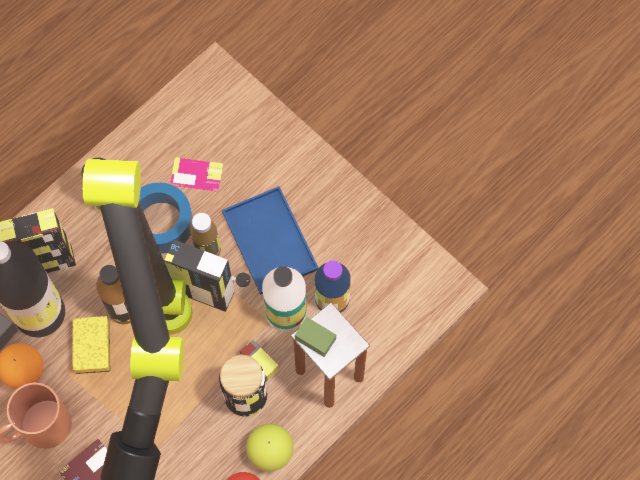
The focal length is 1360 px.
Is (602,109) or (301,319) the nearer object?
(301,319)

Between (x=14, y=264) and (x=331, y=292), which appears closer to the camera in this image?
(x=14, y=264)

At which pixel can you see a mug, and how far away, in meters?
(36, 416), 2.237 meters

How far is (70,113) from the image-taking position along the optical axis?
3398 mm

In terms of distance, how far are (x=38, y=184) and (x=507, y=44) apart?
1234 millimetres

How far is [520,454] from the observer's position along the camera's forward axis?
309.9 centimetres

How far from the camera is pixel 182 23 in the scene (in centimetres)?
348.6

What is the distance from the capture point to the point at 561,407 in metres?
3.136

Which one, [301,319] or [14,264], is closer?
[14,264]

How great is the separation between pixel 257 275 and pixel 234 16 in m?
1.337

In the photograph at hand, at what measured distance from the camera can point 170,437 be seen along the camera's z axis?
222.9 centimetres

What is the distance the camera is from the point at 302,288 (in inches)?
85.30

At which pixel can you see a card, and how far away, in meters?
(196, 174), 2.390 meters

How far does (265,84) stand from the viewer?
342.5 centimetres

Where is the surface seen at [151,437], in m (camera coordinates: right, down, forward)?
(-0.220, 0.257, 1.765)

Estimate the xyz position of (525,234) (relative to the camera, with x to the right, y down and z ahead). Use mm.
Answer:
(498, -13, 3284)

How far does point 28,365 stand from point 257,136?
0.572 meters

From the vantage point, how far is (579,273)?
3250 mm

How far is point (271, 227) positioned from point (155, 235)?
0.665ft
